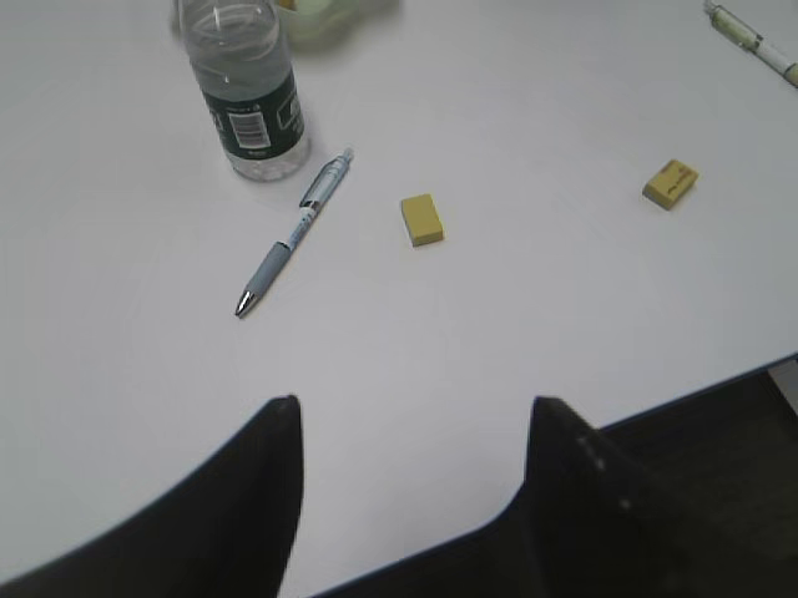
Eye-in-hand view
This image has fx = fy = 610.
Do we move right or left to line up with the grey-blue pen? left
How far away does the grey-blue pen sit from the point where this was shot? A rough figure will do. approximately 0.41m
